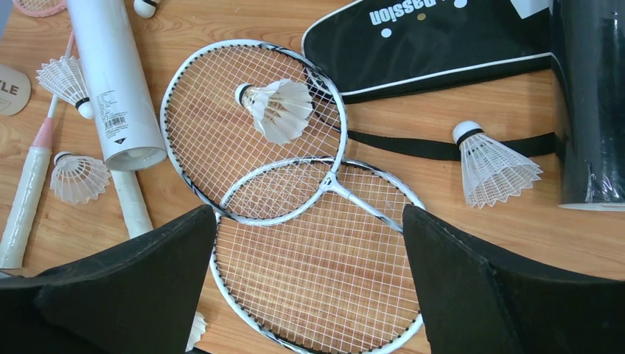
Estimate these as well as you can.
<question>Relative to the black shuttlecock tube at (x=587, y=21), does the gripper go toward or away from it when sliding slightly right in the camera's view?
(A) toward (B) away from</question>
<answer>A</answer>
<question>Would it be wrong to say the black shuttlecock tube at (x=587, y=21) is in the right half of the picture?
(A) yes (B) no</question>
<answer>B</answer>
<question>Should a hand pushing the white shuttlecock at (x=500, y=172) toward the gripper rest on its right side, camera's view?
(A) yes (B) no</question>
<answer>A</answer>
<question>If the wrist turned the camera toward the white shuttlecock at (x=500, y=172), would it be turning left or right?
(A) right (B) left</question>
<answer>A</answer>
